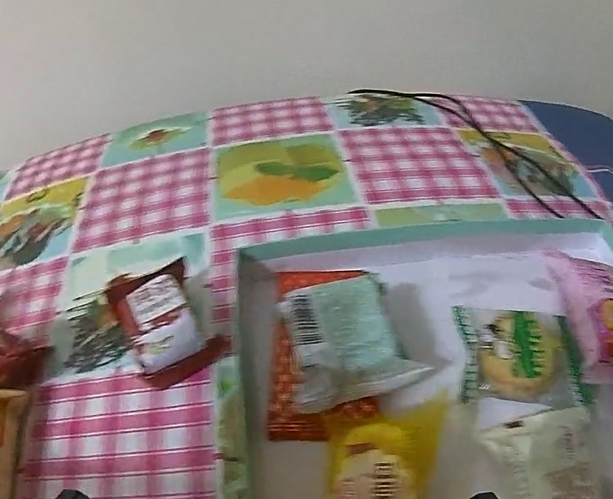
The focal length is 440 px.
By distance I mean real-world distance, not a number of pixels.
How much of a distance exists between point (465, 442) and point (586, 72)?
58.2 cm

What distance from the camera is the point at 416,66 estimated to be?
0.50 meters

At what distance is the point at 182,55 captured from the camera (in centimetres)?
45.8

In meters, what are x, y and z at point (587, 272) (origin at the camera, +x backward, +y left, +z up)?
(-0.248, -0.183, -0.003)

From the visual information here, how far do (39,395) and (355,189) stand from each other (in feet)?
0.94

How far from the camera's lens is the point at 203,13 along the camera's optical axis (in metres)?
0.43

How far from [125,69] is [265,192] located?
0.25 meters

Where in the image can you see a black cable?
[509, 155]

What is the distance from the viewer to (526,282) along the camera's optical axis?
0.951 ft

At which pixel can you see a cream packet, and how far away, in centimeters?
(566, 474), 17.0 centimeters

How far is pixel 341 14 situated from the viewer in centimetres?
45.6

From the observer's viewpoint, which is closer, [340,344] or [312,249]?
[340,344]

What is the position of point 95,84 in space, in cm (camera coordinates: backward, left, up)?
(-45.6, 23.7, 20.9)

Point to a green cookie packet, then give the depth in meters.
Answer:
(515,353), 0.222 meters

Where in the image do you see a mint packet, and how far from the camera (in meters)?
(337,331), 0.217 meters

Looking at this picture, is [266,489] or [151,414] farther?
[151,414]

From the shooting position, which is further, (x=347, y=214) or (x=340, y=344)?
(x=347, y=214)

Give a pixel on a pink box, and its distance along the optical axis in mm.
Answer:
(609, 325), 215 mm

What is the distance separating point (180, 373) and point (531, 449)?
19.8 cm

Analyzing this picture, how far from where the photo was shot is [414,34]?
1.566 feet

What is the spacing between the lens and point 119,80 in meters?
0.46

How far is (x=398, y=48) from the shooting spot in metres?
0.49
